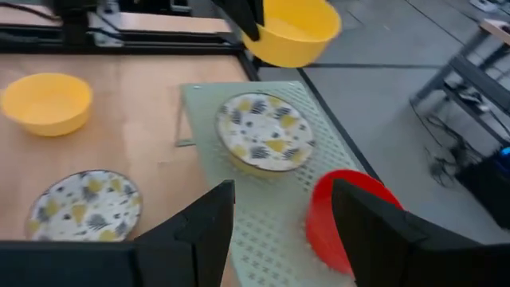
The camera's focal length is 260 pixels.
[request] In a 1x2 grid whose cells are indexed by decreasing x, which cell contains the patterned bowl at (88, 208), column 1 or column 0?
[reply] Column 1
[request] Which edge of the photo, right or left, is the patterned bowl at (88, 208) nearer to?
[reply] Left
